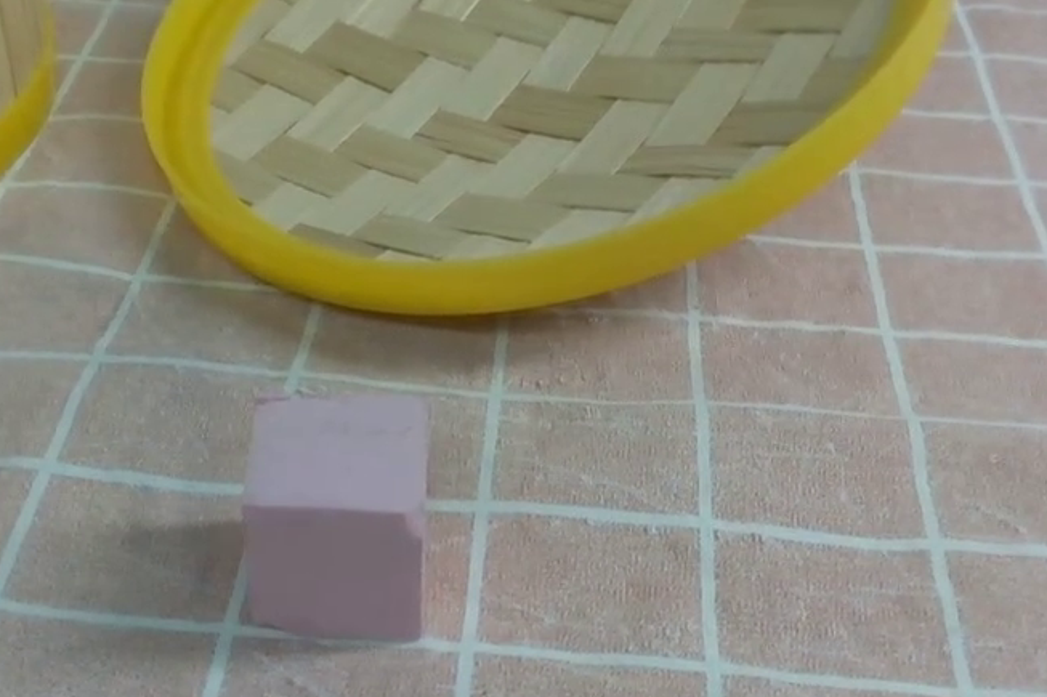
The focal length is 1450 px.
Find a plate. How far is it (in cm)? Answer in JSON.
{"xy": [486, 108], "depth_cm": 41.3}
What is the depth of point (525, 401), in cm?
34.5
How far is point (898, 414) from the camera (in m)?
0.343
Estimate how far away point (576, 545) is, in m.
0.310
